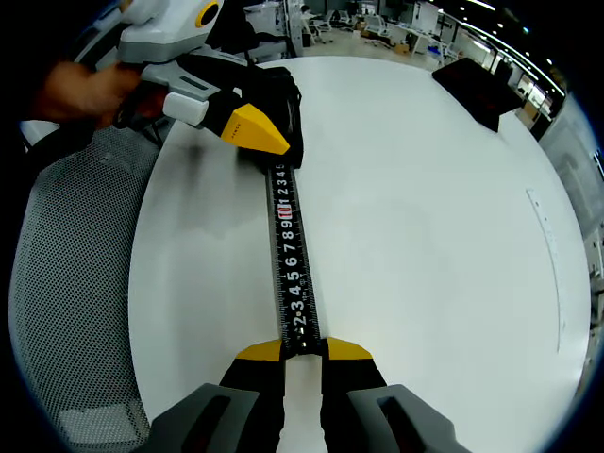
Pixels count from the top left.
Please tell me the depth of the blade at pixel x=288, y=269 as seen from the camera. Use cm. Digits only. 12.3
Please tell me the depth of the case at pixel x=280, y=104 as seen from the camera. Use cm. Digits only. 13.5
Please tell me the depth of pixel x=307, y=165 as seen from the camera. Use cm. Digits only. 18.2
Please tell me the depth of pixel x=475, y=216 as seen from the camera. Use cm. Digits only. 15.4
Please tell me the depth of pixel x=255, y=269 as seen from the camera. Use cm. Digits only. 14.7
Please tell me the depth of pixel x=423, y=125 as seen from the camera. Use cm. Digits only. 20.6
